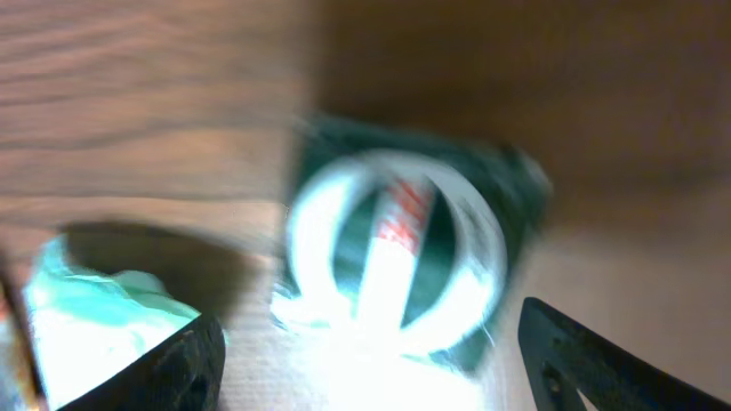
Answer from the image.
Q: Quick one: gripper-relative move to the teal packet @ (415, 215), all three components?
a. 1.3 centimeters right, then 3.1 centimeters down, then 0.9 centimeters forward
b. 1.3 centimeters right, then 3.1 centimeters up, then 0.9 centimeters forward
A: b
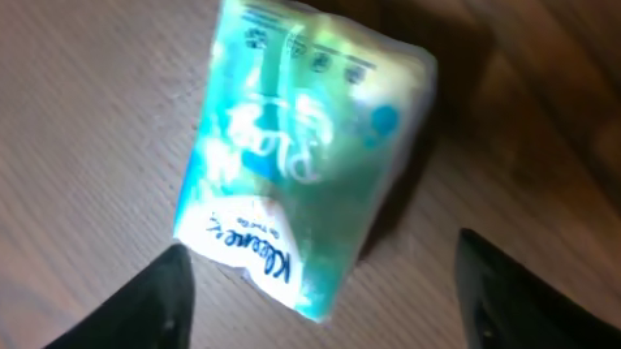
Q: Quick one: gripper-relative move to the teal packet @ (320, 87), all three components?
a. 0.2 centimeters right, then 4.1 centimeters up, then 0.9 centimeters forward
b. 0.2 centimeters right, then 4.1 centimeters down, then 0.9 centimeters forward
A: a
